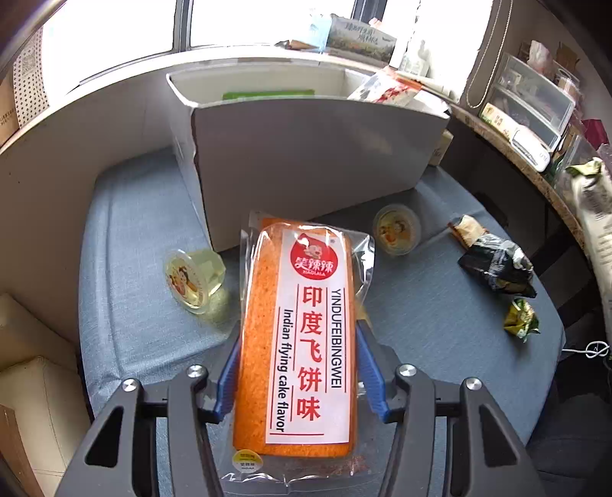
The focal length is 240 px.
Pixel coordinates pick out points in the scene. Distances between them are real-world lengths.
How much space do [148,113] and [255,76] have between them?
15.9cm

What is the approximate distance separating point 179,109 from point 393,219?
0.204 meters

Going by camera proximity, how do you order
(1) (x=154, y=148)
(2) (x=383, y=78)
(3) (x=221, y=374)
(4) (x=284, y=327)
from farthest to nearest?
(1) (x=154, y=148) → (2) (x=383, y=78) → (4) (x=284, y=327) → (3) (x=221, y=374)

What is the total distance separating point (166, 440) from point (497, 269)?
32.3cm

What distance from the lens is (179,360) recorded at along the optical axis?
0.436 feet

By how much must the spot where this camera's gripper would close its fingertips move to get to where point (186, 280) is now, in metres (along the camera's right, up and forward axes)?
(-0.077, 0.025, 0.012)

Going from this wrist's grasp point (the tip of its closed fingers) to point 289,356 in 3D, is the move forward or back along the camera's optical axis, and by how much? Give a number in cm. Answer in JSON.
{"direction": "back", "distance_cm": 3.8}

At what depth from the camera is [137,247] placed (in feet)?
0.580

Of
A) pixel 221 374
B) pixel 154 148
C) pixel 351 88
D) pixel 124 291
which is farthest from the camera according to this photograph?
pixel 351 88

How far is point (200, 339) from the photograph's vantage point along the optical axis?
0.144 meters

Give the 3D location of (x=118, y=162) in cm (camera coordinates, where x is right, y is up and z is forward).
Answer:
(-28.1, 15.7, 25.2)

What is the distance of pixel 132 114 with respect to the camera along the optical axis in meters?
0.211

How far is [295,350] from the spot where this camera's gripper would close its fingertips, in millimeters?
36

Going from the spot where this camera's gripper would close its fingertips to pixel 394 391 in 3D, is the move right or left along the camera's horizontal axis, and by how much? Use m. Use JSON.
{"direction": "right", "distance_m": 0.033}

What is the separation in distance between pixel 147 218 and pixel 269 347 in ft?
0.639

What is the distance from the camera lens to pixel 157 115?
237mm

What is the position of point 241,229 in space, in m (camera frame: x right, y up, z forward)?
(-0.048, 0.028, 0.182)

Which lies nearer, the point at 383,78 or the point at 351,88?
the point at 383,78

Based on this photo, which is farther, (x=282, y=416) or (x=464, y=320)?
(x=464, y=320)

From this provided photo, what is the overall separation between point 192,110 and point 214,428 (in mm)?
181

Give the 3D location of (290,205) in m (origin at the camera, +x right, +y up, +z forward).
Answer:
(-0.010, 0.050, 0.193)

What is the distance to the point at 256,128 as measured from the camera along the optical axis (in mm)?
119

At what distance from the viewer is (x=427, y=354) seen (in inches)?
6.40

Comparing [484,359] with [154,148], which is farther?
[154,148]

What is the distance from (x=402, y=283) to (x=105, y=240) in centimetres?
29.4

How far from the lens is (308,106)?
0.406 feet

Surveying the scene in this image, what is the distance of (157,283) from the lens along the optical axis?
161 millimetres
